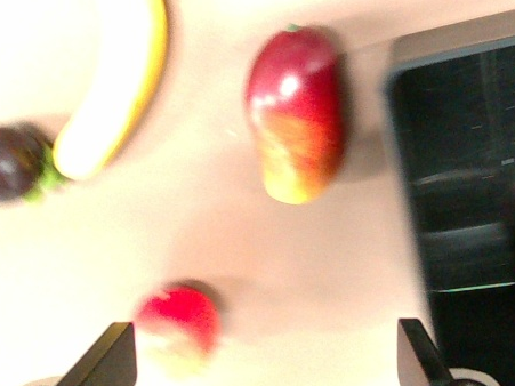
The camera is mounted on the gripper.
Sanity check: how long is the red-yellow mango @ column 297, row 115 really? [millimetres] 111
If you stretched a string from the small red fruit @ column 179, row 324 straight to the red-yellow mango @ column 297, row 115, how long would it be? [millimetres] 216
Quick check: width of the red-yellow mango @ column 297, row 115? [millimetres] 60
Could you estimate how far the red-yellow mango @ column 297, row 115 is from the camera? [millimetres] 259
